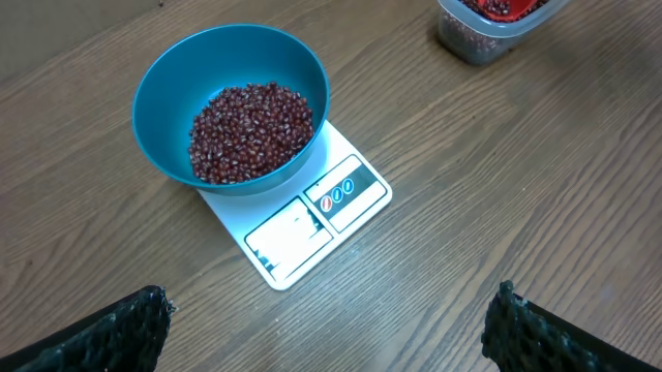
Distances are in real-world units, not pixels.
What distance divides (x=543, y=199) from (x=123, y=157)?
46.5 cm

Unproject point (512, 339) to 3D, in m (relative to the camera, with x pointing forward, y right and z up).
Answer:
(0.084, 0.045, -0.038)

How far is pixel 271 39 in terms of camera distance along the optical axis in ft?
1.053

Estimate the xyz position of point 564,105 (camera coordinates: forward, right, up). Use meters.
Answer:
(0.398, 0.278, 0.097)

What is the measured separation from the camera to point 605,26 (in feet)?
1.465

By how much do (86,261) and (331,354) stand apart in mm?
260

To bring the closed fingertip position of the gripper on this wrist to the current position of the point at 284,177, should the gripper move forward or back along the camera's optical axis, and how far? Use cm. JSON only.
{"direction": "forward", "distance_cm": 19.5}

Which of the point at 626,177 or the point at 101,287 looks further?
the point at 626,177

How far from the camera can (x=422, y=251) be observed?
1.092 feet

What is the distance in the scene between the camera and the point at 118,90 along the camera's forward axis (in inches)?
16.54

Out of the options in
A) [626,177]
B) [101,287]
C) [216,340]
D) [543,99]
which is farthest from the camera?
[543,99]

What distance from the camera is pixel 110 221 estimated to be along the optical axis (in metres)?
0.351

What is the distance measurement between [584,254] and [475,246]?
10.8 centimetres

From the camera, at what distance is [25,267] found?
0.334 meters

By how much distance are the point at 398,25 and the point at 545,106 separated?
0.701 ft

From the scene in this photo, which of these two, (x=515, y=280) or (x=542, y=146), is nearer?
(x=515, y=280)

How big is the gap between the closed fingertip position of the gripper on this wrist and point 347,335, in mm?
233

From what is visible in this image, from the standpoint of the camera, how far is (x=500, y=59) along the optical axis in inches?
16.84

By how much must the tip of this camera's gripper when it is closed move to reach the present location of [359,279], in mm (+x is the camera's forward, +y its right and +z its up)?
(228, 27, -56)

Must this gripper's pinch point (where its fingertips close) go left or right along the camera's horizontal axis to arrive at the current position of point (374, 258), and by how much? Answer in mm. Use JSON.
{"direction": "right", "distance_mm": 43}

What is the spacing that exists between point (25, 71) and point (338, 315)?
0.503m

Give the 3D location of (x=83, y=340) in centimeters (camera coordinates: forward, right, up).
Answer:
(6.4, -4.8, -3.0)

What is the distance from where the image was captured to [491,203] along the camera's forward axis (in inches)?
13.85

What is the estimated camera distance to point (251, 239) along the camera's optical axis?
0.321 metres

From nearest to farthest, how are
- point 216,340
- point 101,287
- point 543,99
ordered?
1. point 216,340
2. point 101,287
3. point 543,99

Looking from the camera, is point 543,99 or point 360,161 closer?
point 360,161

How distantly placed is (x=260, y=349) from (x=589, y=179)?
1.251ft
